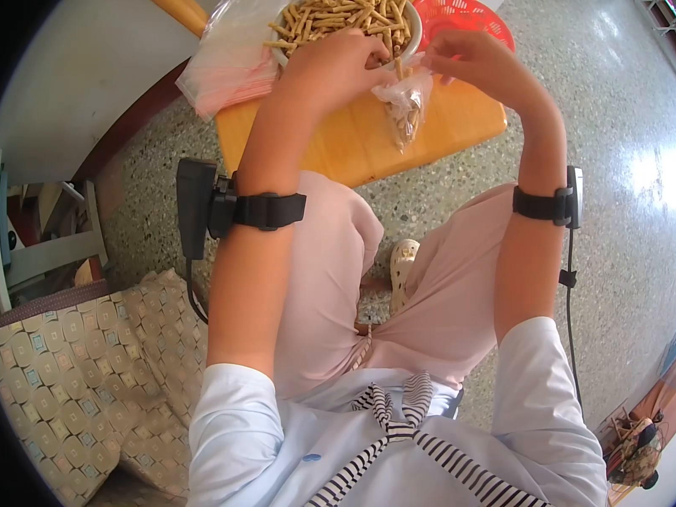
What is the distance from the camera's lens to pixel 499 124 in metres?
0.30

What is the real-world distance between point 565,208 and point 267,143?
258 millimetres

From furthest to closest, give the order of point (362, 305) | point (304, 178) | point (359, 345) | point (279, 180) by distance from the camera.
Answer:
point (362, 305) → point (359, 345) → point (304, 178) → point (279, 180)

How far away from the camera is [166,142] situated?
76.6 cm

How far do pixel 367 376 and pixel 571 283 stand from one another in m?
0.30

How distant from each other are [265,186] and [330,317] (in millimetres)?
169

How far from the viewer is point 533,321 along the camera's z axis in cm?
20.0

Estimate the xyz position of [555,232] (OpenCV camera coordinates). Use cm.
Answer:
(19.8, -2.0, 17.6)

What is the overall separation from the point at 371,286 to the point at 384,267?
0.233 ft

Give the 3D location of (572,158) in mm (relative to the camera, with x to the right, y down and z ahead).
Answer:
(871, -365, 627)

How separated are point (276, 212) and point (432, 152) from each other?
0.24 metres

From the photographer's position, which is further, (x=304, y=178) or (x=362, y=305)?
(x=362, y=305)

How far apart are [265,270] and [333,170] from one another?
0.19 m

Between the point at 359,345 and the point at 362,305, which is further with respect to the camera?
the point at 362,305

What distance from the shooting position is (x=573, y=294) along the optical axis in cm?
74.4

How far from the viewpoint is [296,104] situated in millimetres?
165

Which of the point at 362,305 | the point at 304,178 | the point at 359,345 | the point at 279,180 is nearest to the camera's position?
the point at 279,180

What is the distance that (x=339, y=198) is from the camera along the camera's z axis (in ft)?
0.82

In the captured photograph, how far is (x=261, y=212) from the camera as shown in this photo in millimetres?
176

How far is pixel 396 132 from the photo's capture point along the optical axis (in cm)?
30.6

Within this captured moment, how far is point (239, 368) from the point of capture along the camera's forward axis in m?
0.19

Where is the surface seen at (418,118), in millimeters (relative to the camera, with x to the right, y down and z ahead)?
(98, -173, 287)
